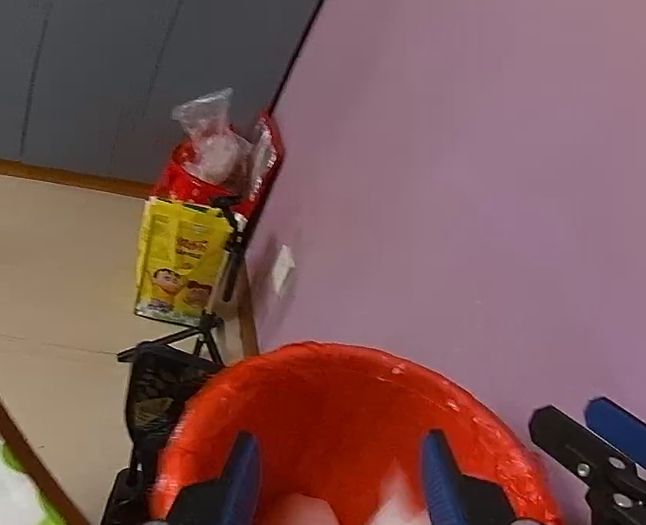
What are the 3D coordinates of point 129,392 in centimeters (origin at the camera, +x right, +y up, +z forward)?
(-20.1, -12.8, 44.4)

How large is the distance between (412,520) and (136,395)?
0.978 ft

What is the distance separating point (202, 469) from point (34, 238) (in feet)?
4.191

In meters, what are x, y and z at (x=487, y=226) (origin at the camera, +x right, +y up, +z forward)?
(0.178, 0.043, 0.493)

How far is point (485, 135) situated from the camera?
0.525 m

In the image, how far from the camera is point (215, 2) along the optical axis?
125.4 cm

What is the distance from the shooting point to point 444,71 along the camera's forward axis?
2.095 feet

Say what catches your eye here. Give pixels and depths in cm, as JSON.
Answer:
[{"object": "purple wall", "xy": [536, 132], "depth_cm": 45.0}]

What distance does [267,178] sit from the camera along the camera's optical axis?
51.39 inches

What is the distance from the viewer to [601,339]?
32.8cm

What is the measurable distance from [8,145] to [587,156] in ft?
5.411

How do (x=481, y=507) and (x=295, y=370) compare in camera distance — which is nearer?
(x=481, y=507)

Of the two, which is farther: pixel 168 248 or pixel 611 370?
pixel 168 248

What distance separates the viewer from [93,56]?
4.090ft

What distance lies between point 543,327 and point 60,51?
1.489m

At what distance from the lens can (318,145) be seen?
104.7 cm

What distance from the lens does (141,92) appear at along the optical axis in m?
1.366
